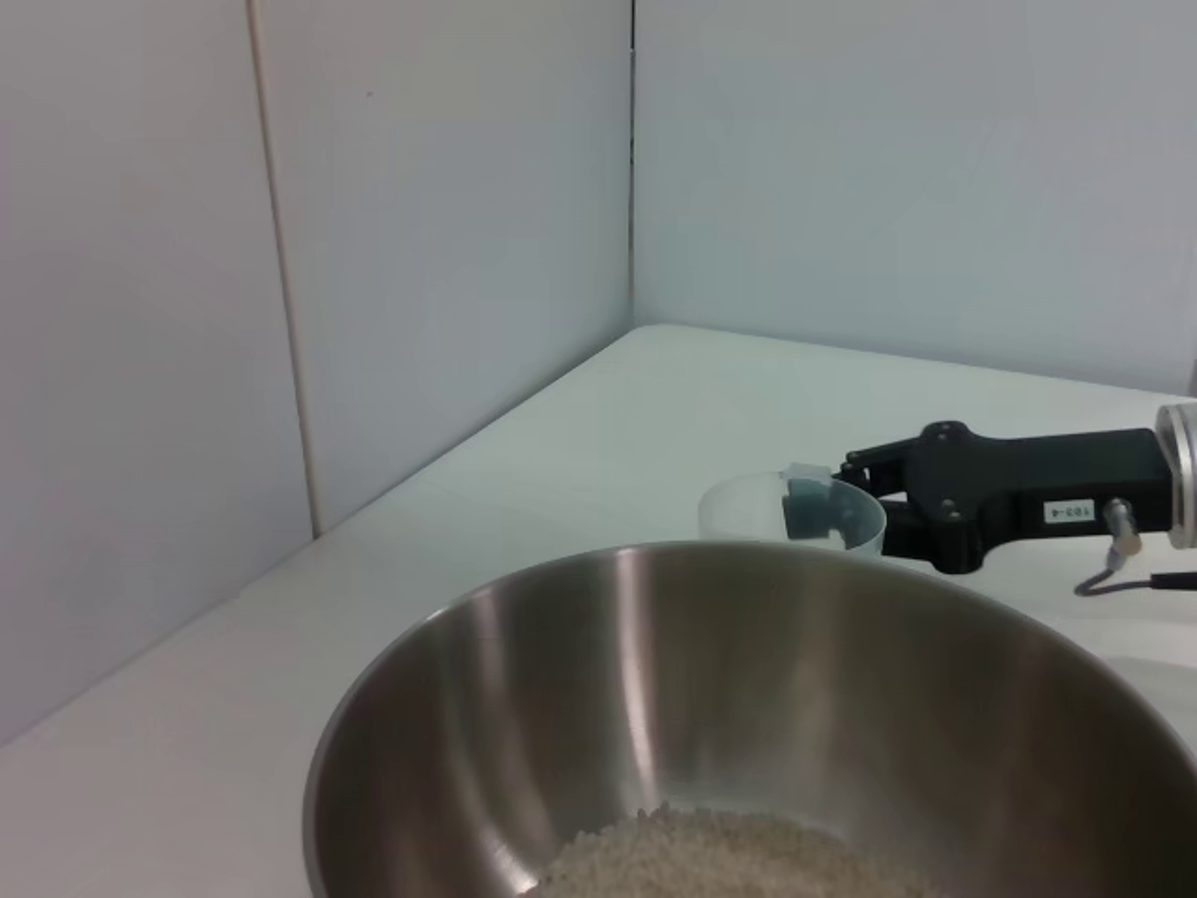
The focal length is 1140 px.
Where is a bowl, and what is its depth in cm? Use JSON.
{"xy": [853, 696], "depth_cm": 38.3}
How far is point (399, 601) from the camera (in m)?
0.525
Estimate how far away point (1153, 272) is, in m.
0.724
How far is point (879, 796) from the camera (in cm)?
37.5
